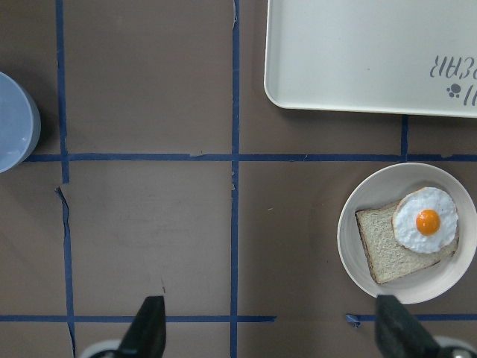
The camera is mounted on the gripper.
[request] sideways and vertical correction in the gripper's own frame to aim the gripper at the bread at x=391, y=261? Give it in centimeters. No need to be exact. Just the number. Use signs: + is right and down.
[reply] (20, 9)
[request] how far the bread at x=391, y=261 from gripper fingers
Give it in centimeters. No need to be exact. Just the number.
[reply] 39
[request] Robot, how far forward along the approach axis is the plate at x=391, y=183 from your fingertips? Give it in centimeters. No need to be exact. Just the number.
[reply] 33
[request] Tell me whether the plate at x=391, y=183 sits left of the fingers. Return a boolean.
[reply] False
